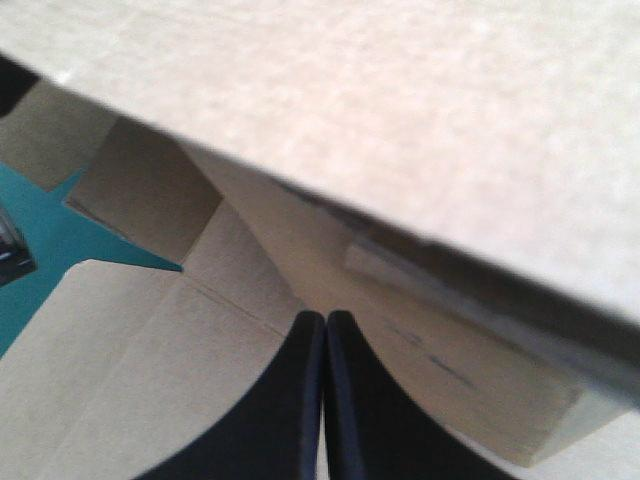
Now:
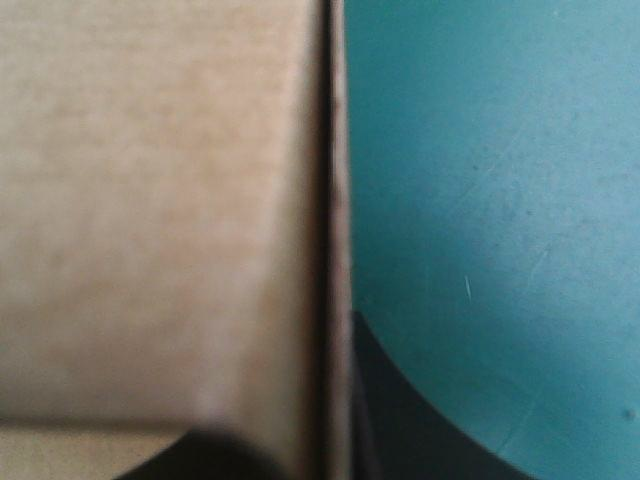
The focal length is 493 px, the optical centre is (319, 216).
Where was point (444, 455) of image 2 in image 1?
on the gripper
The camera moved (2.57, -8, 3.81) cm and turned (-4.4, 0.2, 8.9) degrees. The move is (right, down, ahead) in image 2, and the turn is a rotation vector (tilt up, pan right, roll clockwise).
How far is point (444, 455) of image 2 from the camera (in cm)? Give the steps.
Same point in image 1: it moves with the camera, so can't triangulate
Depth by eye ~ 6.5 cm
